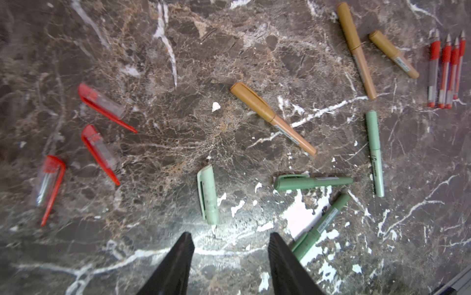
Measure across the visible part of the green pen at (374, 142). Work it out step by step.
Actual span ≈ 13.7 cm
Edge pixels: (370, 110), (381, 197)
Apparent span = √((381 - 370)² + (197 - 110)²) = 88 px
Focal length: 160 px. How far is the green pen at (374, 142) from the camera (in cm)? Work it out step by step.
Depth = focal length · actual span / apparent span = 160 · 13.7 / 88 = 24.9 cm
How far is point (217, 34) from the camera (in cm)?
17.5
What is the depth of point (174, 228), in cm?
17.0
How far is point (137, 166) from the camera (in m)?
0.155
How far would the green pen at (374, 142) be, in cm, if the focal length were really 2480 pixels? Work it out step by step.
Depth = focal length · actual span / apparent span = 2480 · 13.7 / 88 = 386.1 cm
